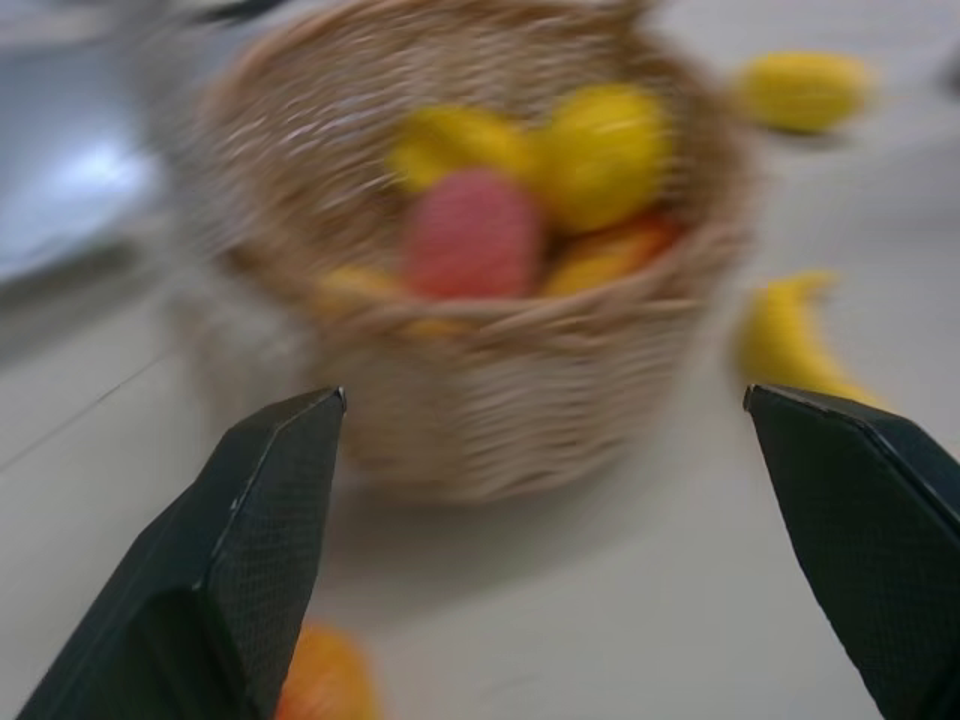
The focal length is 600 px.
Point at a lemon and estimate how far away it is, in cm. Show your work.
Position in the image: (444, 138)
Endpoints: (394, 151), (530, 142)
Span in pixels = sqrt((530 - 394)^2 + (151 - 142)^2) = 136 px
Real span ≈ 6.7 cm
Depth = focal length * real span / span in pixels = 600 * 6.7 / 136 = 29.6 cm
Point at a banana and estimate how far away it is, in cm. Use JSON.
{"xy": [782, 351], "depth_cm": 24.9}
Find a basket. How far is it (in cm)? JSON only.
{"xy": [507, 405], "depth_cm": 16.9}
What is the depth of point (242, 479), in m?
0.065
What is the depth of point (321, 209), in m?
0.282
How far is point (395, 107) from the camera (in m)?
0.285
